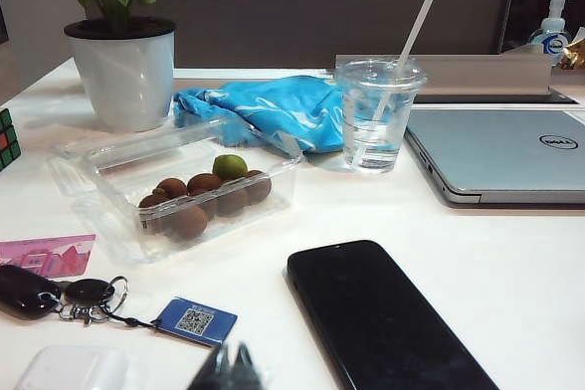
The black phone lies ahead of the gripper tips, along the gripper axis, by 6 inches.
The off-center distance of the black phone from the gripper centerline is 3 inches right.
